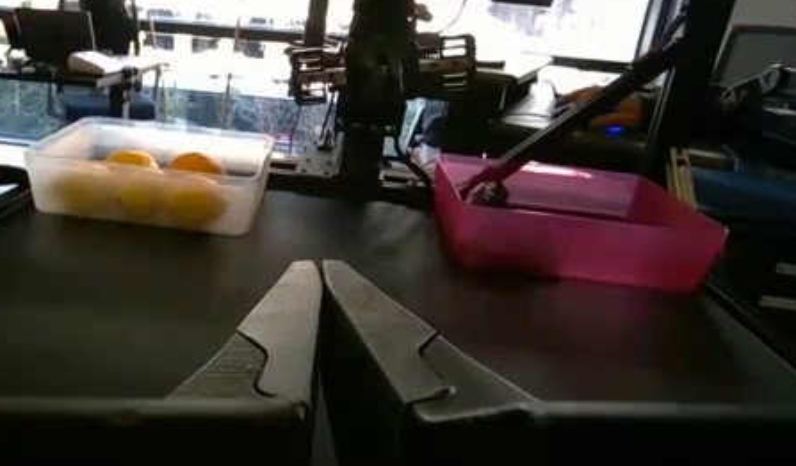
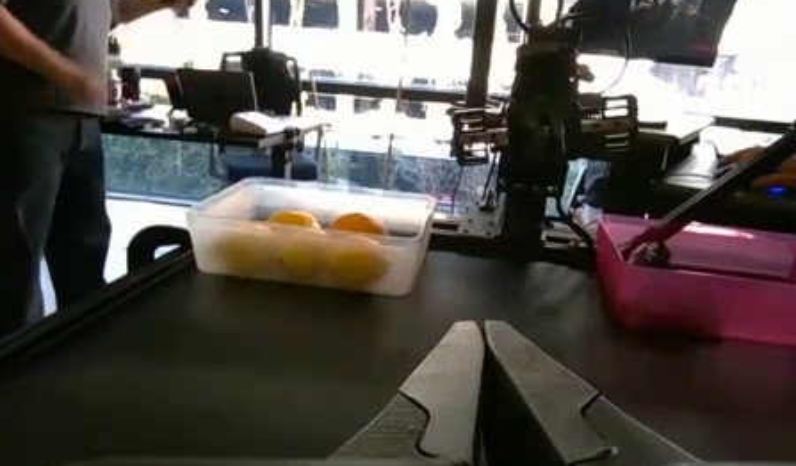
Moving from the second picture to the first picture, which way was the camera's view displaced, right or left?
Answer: right
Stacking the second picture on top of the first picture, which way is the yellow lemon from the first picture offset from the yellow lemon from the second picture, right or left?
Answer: left
